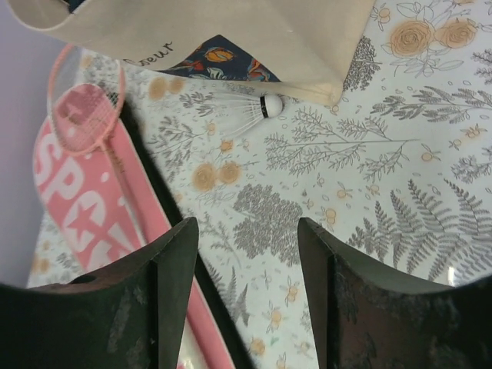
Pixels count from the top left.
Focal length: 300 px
In the camera's view, shifting the gripper which way, right or left, would narrow the sideways gap to the beige tote? right
By the rule that equal-sized things look smaller with distance, which of two equal-sized objects at these positions would seem smallest, the white shuttlecock or the beige tote? the white shuttlecock
Moving straight from the camera at a steady speed, which of the white shuttlecock or the beige tote would be reached later? the white shuttlecock
